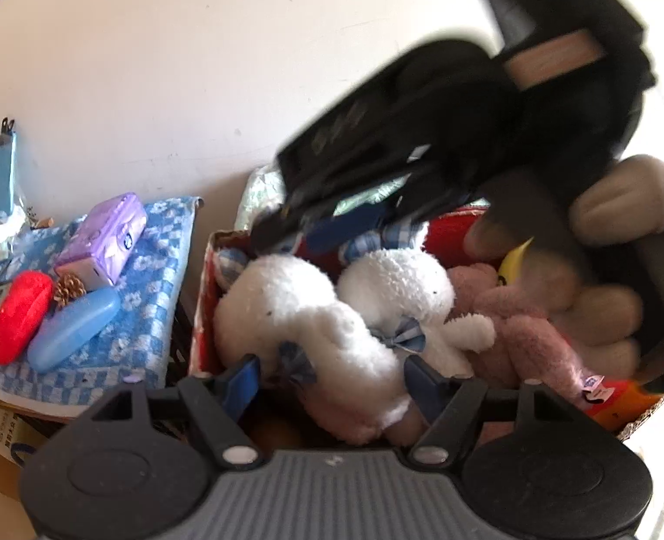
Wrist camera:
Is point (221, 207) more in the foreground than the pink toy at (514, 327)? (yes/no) no
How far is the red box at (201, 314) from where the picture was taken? about 15.5cm
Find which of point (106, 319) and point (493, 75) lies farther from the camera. point (106, 319)
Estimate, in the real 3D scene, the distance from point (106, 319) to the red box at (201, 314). about 26.7cm
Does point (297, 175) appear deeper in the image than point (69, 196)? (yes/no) no
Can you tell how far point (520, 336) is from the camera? about 16.2cm
